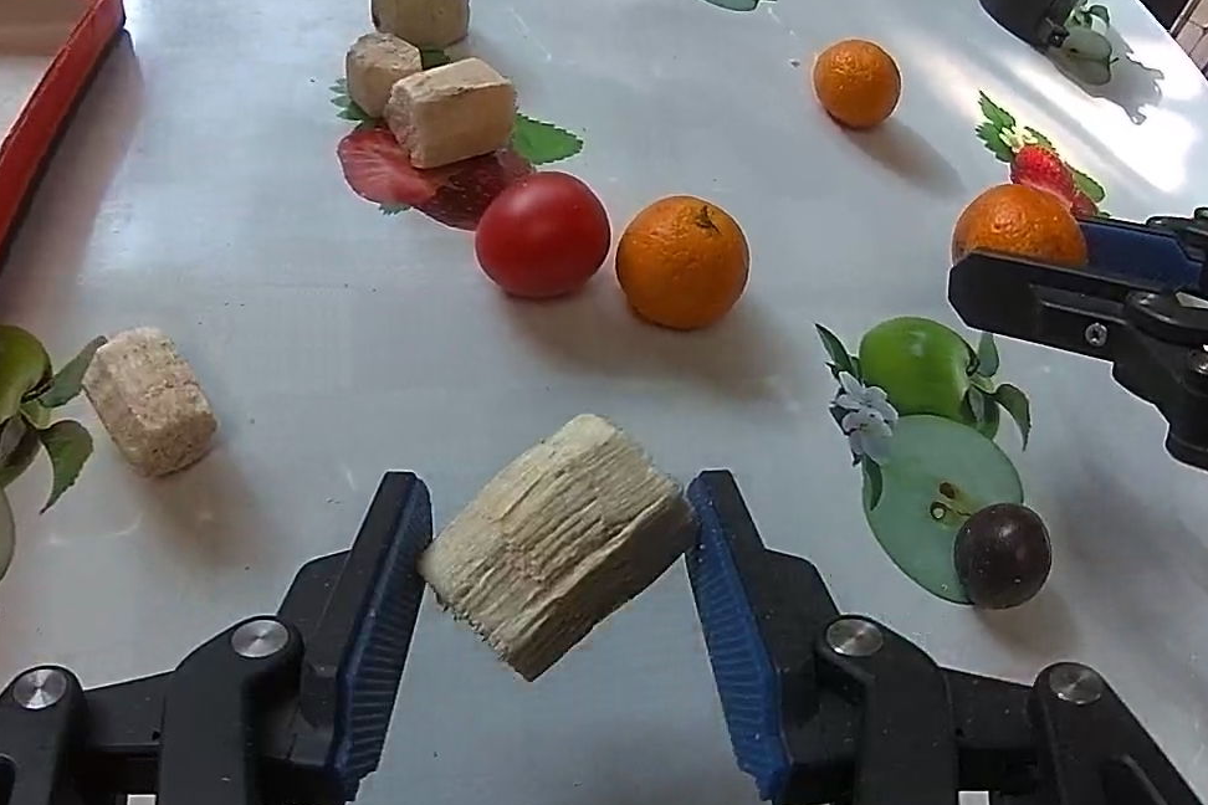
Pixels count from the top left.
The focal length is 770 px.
(1) Would it be incorrect to say the orange at x=679, y=261 sits farther from the lens than the beige cut chunk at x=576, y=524?
[a] yes [b] no
Solution: b
(2) At a constant speed, which of the beige cut chunk or the orange at x=679, y=261 would the camera reach sooner if heading straight for it?
[a] the beige cut chunk [b] the orange
Solution: a
